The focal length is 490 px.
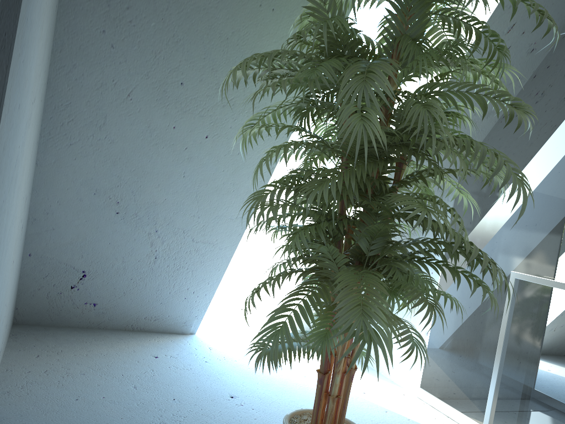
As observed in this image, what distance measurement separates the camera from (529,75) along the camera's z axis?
8.39 ft

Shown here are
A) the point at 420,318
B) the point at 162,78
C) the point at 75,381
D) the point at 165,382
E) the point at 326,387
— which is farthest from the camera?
the point at 420,318

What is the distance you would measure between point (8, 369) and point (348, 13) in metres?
2.23

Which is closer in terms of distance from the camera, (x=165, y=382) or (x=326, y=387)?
(x=326, y=387)

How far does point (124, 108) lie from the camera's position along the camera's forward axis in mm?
2172

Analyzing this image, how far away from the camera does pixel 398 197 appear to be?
1276 millimetres

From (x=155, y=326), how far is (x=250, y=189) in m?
1.24

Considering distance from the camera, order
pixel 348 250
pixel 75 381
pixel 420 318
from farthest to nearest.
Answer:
pixel 420 318 > pixel 75 381 > pixel 348 250

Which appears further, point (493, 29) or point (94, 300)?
point (94, 300)

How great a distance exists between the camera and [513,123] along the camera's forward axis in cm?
260

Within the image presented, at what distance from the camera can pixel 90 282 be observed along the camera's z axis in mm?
2824

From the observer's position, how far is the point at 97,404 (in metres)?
2.08

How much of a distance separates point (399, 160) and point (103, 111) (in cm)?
134

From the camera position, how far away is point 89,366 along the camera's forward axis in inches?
97.1

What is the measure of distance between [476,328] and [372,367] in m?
0.96

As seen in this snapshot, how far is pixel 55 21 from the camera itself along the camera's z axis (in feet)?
6.08

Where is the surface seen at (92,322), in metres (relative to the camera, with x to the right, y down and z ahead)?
(-1.19, 0.69, 3.05)

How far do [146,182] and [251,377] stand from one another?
122 cm

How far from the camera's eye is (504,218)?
256 centimetres

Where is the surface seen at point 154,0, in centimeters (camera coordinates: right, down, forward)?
(-50, -82, 191)

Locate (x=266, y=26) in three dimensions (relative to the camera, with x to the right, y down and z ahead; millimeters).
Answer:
(-67, -787, 2074)

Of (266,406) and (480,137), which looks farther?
(480,137)

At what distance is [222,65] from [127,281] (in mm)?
1444
